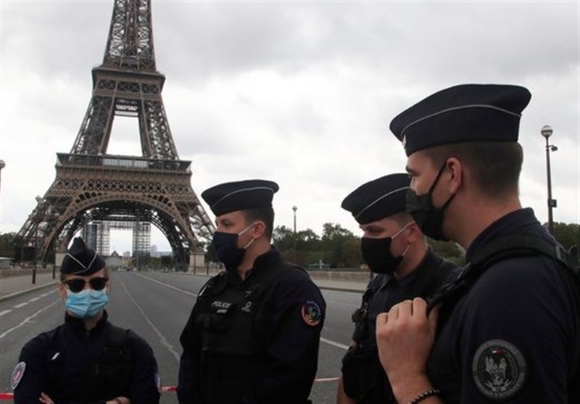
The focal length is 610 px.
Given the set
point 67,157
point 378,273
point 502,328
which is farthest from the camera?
point 67,157

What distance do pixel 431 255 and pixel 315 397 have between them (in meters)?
4.35

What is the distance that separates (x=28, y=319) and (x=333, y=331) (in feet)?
29.5

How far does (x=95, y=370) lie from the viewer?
3207 mm

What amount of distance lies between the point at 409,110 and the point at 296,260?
6205 centimetres

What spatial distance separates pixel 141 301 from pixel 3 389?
56.3 ft

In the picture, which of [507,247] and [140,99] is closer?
[507,247]

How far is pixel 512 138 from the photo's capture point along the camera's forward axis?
5.74ft

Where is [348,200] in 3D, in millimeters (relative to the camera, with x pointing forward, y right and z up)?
(3672, 352, 9)

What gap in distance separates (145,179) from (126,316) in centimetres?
5303

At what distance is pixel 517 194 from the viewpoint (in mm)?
1754

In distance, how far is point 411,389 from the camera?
168 centimetres

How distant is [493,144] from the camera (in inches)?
68.1

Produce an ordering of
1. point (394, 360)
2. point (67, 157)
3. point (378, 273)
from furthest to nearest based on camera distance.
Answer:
point (67, 157), point (378, 273), point (394, 360)

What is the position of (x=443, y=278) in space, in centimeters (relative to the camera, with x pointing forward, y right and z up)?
(319, 81, -40)

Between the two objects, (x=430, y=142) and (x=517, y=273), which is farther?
(x=430, y=142)

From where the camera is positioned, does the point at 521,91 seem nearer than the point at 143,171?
Yes

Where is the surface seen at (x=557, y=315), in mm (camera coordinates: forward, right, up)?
(1423, 625, -266)

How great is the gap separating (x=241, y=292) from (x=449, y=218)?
6.04ft

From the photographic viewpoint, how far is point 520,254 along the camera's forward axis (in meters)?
1.55

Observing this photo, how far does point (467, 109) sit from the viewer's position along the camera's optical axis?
5.82ft

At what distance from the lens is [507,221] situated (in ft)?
5.57

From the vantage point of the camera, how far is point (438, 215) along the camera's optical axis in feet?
6.03
